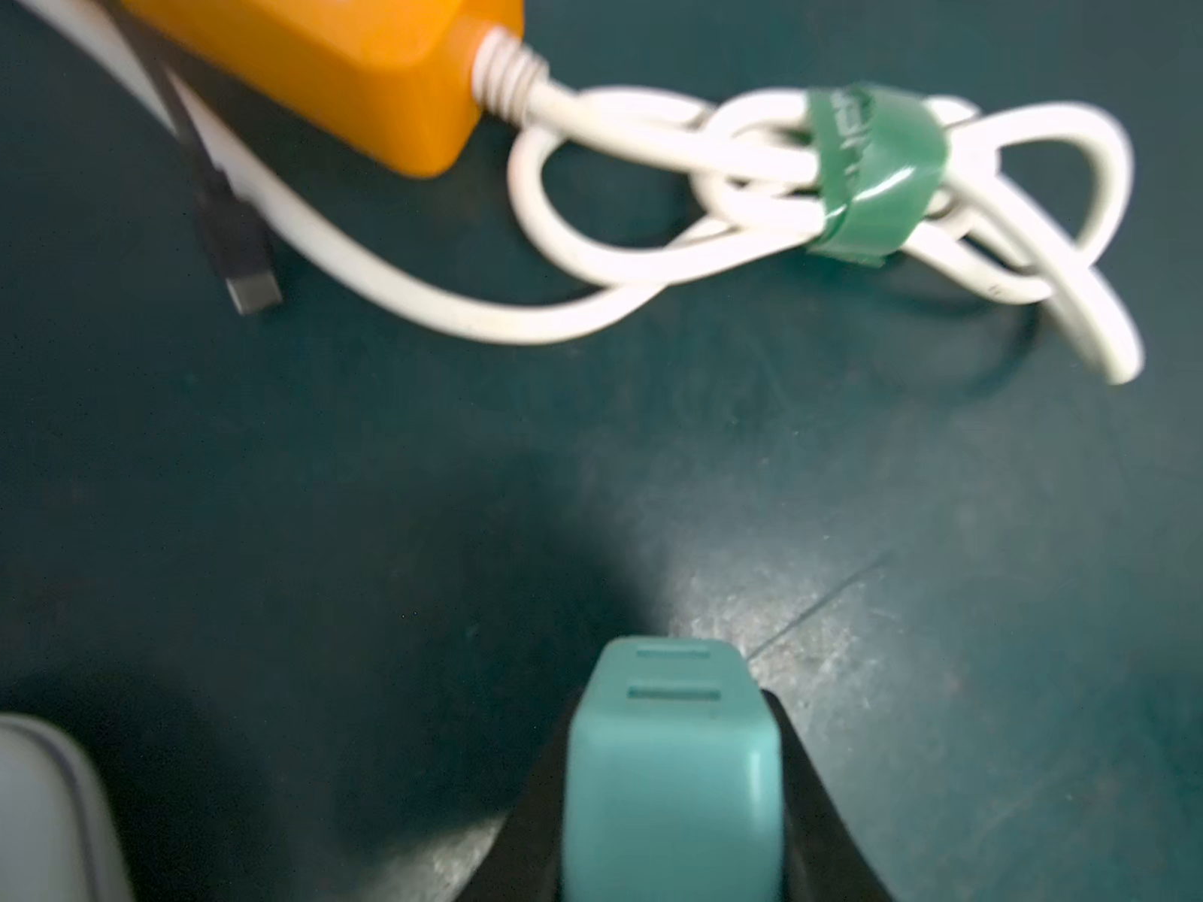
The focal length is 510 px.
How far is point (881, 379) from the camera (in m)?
0.142
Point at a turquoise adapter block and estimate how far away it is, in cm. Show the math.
Position in the image: (676, 772)
Endpoints: (567, 769), (781, 769)
Span in pixels = 781 - 567 = 214 px
Physical span: about 2.8 cm
Distance from the camera = focal length * physical span / span in pixels = 510 * 2.8 / 214 = 6.7 cm
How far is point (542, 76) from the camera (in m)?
0.109
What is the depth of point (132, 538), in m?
0.094
